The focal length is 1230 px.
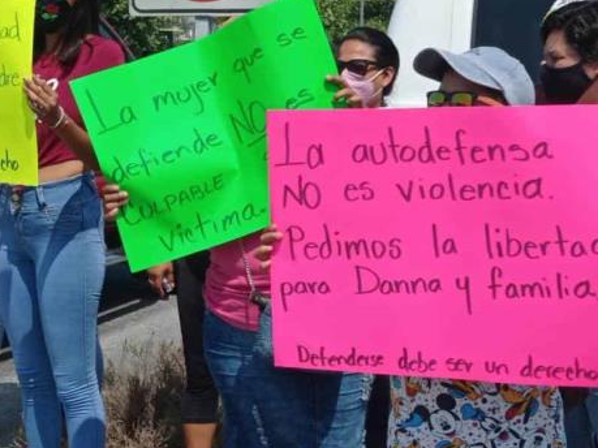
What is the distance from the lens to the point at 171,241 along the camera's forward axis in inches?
127

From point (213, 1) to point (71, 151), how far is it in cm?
134

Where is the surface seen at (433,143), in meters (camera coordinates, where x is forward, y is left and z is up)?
(2.73, -0.30, 0.18)

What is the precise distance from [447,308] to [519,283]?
0.56ft

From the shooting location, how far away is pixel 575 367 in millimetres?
2661

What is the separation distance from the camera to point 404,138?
2.76m

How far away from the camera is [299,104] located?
310cm

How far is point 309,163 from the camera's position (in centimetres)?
284

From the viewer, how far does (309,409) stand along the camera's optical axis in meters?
3.24

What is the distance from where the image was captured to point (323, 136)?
2.83m

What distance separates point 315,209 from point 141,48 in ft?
67.3

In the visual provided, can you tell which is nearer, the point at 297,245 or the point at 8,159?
the point at 297,245

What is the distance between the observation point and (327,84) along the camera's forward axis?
310cm

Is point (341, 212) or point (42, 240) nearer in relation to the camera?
point (341, 212)

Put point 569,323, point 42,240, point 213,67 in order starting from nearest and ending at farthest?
point 569,323
point 213,67
point 42,240

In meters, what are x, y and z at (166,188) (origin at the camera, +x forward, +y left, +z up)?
(3.22, 0.35, 0.09)

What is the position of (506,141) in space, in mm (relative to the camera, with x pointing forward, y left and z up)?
(2665, -447, 179)

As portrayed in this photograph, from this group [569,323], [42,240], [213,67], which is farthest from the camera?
[42,240]

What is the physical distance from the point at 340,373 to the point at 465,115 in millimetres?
848

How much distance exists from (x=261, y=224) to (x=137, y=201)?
35cm

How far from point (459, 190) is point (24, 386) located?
1880 mm

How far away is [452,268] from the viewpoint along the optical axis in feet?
9.00

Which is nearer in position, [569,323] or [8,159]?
[569,323]
